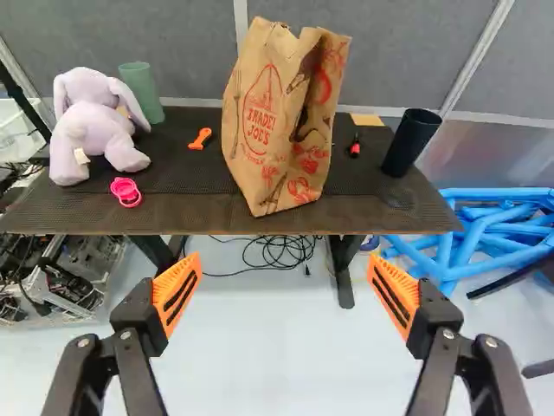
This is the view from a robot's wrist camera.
1. Placing a thin print of this photo face up on a lightbox and looking down, which side would the green cup @ (135, 74) appear on: right or left?
left
2. In 'from the camera, the black cup @ (420, 123) is on the ___ of the plush toy', which option is correct, left or right?
right
3. Suppose two copies of the plush toy slid sideways at the same speed in opposite directions. Which way, right or left, is the one that exits the photo last going?
right
